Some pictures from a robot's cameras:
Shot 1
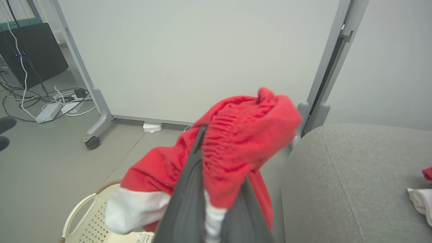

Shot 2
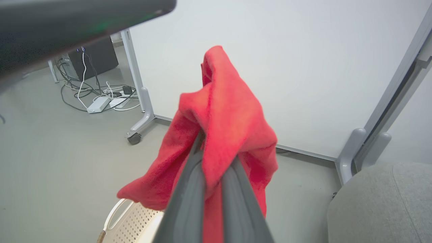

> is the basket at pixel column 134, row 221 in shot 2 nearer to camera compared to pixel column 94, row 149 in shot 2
yep
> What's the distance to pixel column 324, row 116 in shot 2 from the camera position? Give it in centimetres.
roughly 58.7 cm
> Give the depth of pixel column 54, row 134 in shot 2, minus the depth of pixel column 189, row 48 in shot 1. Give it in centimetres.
31.8 cm
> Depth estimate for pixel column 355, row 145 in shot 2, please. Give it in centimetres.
roughly 59.6 cm
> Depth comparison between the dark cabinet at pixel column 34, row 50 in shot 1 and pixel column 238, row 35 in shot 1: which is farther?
the dark cabinet at pixel column 34, row 50 in shot 1
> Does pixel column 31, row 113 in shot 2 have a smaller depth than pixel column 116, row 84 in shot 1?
nope
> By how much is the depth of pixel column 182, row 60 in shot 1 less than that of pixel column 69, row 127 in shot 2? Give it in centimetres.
33.8 cm
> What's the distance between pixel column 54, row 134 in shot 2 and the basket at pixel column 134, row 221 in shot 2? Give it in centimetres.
roughly 85.0 cm
